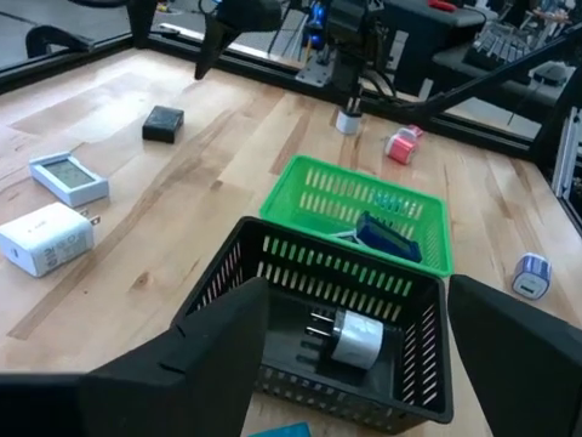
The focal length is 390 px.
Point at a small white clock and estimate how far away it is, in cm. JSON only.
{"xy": [76, 186], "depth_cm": 33.1}
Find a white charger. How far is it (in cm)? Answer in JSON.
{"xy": [47, 237], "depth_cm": 26.2}
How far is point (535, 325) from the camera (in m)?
0.073
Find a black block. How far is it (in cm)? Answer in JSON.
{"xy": [164, 121], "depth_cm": 44.6}
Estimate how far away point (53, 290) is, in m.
0.261
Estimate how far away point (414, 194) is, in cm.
37.3
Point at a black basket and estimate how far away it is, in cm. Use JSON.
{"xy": [325, 277], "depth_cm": 29.3}
